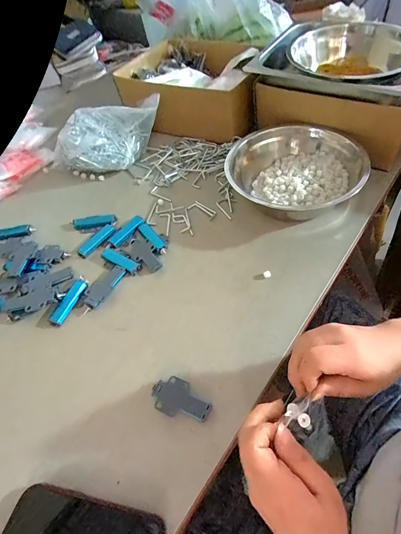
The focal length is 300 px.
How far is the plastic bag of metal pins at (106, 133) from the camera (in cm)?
65.8
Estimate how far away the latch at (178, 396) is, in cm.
36.8
